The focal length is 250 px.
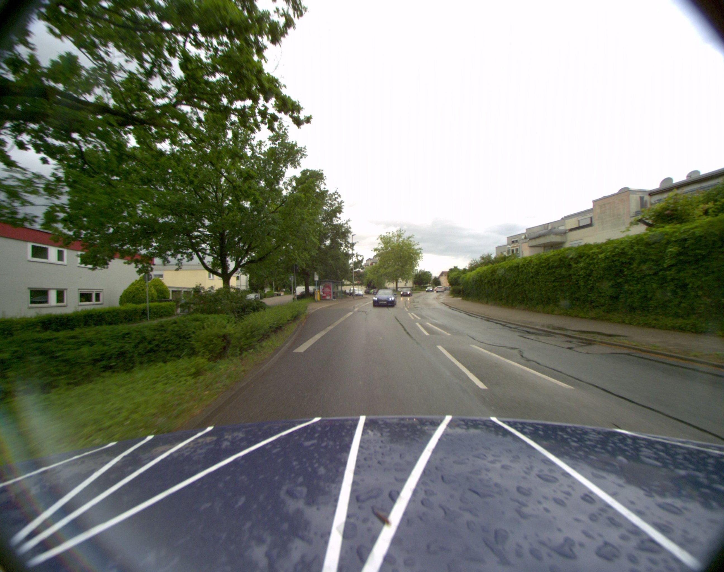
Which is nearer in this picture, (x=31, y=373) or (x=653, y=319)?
(x=31, y=373)

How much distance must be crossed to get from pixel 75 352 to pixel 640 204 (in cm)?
3346

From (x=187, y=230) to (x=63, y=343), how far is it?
6.34m

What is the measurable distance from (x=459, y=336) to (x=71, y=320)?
55.5 feet

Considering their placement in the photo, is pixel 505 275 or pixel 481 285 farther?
pixel 481 285

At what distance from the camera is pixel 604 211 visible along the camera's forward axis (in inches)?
898

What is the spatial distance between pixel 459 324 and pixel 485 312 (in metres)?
5.20

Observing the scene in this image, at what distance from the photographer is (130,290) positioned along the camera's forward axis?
19.7m

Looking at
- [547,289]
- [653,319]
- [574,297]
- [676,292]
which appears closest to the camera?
[676,292]

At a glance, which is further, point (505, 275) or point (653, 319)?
point (505, 275)

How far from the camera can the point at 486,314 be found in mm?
14896

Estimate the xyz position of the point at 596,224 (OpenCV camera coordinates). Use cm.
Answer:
(2157, -598, 2351)

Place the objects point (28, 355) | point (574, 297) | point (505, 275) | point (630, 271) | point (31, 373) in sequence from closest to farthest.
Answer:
point (31, 373)
point (28, 355)
point (630, 271)
point (574, 297)
point (505, 275)

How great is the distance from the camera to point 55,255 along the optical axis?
15894mm

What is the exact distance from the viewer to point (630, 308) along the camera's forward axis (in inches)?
365

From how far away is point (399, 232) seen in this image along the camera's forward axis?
241 ft

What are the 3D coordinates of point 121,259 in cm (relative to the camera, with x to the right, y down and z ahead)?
(-1092, -133, 1149)

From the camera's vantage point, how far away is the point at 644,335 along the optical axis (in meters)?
7.82

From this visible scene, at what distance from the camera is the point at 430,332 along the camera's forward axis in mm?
9454

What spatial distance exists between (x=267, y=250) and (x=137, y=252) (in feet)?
20.8

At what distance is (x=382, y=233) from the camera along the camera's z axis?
74.3 metres

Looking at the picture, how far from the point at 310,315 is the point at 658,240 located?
1493cm

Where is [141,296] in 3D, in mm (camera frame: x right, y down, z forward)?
(-17225, 624, 19738)
